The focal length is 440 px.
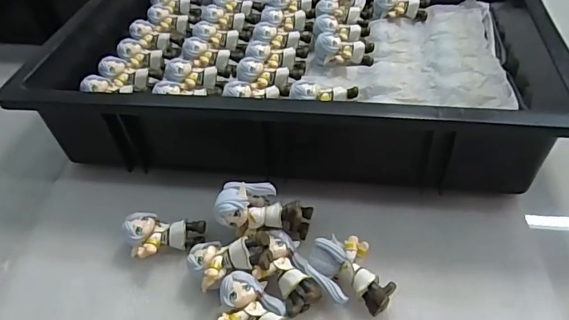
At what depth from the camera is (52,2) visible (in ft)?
1.81

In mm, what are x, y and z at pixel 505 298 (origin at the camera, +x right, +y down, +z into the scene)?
(153, 96, 301)

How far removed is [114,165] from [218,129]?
0.11 meters

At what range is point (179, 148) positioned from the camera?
1.354ft

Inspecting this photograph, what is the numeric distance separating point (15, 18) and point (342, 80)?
430mm

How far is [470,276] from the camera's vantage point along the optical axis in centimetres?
31.5

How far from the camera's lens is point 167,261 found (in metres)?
0.34

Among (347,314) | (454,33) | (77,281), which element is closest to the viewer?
(347,314)

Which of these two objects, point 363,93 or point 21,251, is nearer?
point 21,251

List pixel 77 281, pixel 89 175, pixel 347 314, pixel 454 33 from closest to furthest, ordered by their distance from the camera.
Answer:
pixel 347 314, pixel 77 281, pixel 89 175, pixel 454 33

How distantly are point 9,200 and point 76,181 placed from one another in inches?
2.38

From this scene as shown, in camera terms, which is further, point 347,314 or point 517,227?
point 517,227

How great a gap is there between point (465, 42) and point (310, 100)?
19.9 centimetres

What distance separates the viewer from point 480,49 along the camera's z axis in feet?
1.48

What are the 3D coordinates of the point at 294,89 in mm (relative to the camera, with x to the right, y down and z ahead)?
(9, -63, 390)

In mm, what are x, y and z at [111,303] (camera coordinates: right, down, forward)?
(-126, 105, 320)

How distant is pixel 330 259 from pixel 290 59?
0.748 ft

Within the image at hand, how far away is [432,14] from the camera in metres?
0.52

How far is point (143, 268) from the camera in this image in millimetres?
338

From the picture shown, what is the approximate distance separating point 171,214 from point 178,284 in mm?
76

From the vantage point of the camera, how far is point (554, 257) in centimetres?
32.3

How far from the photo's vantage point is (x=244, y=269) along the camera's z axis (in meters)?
0.30
